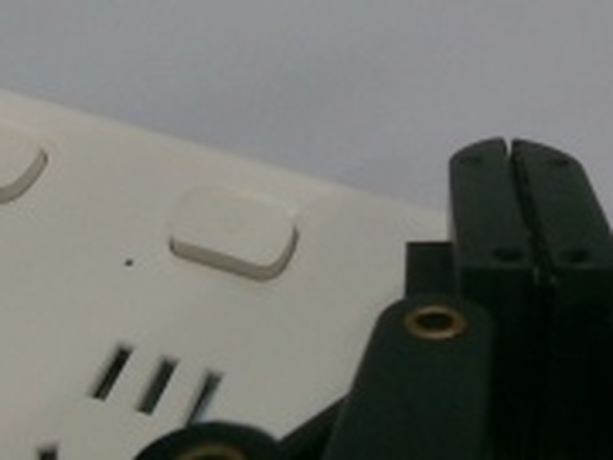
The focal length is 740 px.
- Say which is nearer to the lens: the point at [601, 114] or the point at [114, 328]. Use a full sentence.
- Looking at the point at [601, 114] and the point at [114, 328], what sits nearer the lens is the point at [114, 328].
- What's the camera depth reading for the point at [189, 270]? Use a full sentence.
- Relative to the camera, the point at [189, 270] sits at a depth of 113 mm.
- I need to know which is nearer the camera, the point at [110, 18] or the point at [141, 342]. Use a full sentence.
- Of the point at [110, 18] and the point at [141, 342], the one in front from the camera's view is the point at [141, 342].
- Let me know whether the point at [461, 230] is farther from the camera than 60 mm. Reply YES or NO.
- YES
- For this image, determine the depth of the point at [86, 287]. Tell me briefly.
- The depth of the point at [86, 287] is 112 mm.
